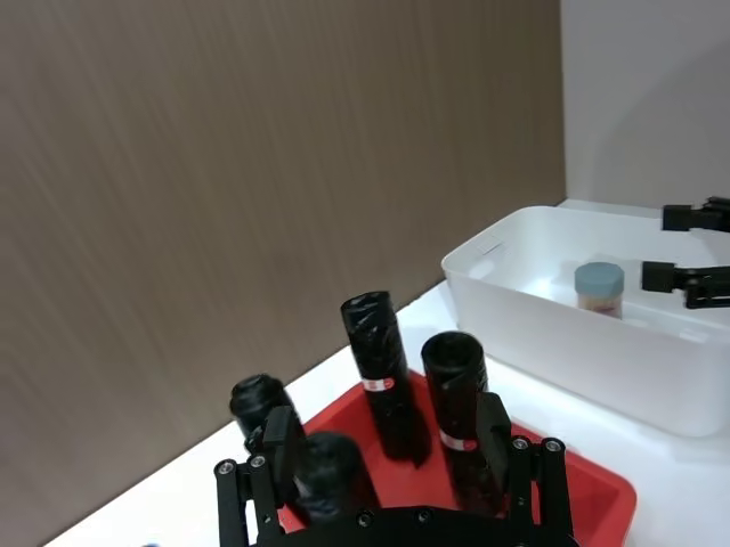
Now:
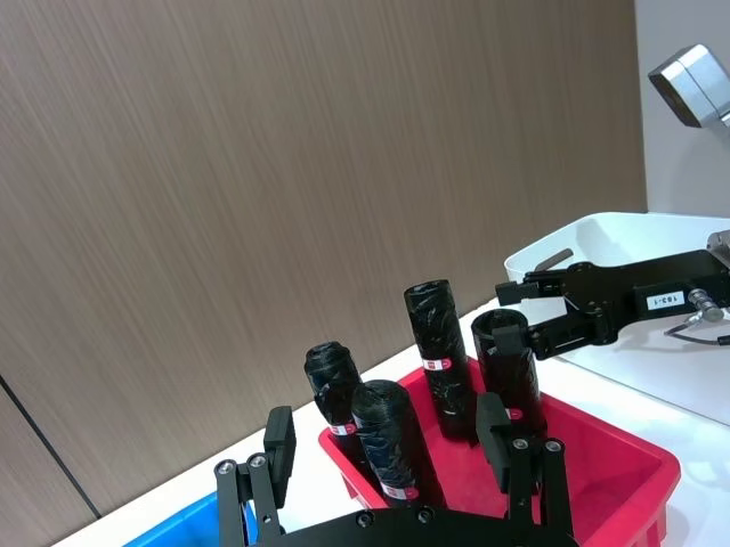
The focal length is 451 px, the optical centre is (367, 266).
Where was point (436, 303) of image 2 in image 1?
[377, 320]
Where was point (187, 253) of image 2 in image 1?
[73, 263]
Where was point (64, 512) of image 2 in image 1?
out of view
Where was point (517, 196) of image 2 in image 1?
[448, 185]
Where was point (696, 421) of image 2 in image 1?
[630, 424]
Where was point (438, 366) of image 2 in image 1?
[380, 386]
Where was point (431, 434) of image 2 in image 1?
[372, 454]
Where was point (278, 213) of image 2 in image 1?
[189, 211]
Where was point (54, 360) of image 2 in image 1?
out of view
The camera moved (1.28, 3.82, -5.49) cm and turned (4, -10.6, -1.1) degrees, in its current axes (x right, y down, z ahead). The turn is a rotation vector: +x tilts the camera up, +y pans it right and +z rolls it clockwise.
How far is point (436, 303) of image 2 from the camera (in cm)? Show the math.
Same point in image 1: (377, 320)
Lens distortion: small
Corrected for the turn = (377, 320) rotated by (-4, 10.6, 1.1) degrees = (461, 355)
Parallax in y = 355 - 303 = 52 px
Pixels from centre = 355 - 266 = 89 px
Depth = (focal length * move down - pixels from centre * move ahead) / parallax = (451 * 3.82 - 89 * (-5.49)) / 52 = (1722.82 - (-488.61)) / 52 = 2211.43 / 52 = 42.5 cm
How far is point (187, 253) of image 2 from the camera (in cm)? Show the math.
Same point in image 1: (73, 263)
Lens distortion: small
Corrected for the turn = (73, 263) rotated by (-4, 10.6, 1.1) degrees = (180, 289)
Parallax in y = 289 - 253 = 36 px
Pixels from centre = 289 - 266 = 23 px
Depth = (focal length * move down - pixels from centre * move ahead) / parallax = (451 * 3.82 - 23 * (-5.49)) / 36 = (1722.82 - (-126.27)) / 36 = 1849.09 / 36 = 51.4 cm
